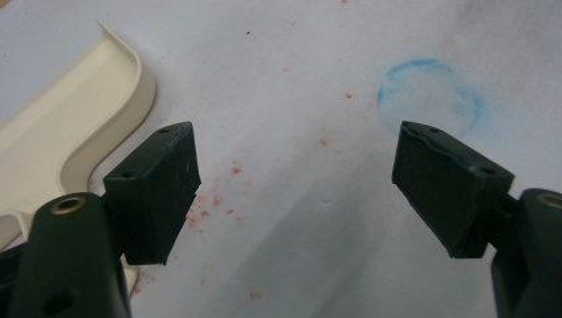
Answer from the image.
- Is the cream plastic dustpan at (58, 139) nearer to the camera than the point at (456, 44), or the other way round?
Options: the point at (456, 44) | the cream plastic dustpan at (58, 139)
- the point at (456, 44)
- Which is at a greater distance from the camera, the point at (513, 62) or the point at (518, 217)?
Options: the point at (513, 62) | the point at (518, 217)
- the point at (513, 62)
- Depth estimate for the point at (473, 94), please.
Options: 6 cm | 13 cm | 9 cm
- 13 cm
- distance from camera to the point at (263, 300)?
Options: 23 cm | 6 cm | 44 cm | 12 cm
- 12 cm
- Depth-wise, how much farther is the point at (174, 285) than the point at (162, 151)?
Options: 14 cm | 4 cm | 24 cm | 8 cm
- 4 cm
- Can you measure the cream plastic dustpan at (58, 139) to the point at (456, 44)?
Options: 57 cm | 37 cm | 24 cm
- 24 cm
